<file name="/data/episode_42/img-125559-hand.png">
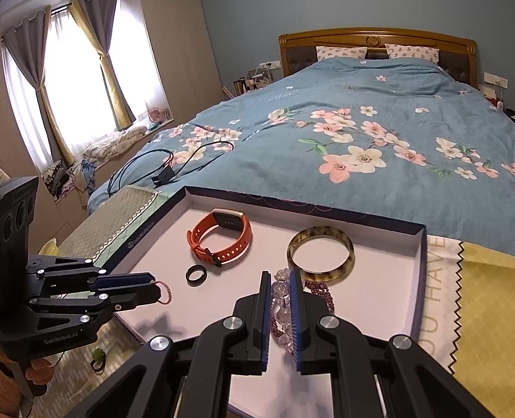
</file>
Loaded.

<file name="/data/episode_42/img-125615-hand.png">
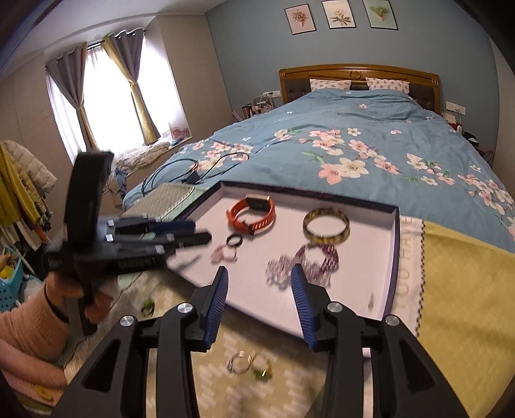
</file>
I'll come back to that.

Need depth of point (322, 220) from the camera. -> 0.261 metres
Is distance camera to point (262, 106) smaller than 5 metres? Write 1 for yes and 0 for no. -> 1
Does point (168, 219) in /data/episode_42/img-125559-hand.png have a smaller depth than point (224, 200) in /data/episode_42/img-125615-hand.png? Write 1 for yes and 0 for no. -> 1
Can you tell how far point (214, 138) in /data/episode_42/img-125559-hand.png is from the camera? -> 0.904 metres
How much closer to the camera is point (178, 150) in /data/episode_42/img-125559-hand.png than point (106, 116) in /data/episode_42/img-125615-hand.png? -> 0.712 metres
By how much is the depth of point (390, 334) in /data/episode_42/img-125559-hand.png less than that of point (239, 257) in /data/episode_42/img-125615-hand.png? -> 0.108 metres
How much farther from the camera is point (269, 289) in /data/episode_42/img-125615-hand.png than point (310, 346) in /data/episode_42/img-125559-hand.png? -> 0.137 metres
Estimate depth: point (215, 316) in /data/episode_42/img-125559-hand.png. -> 0.187 metres
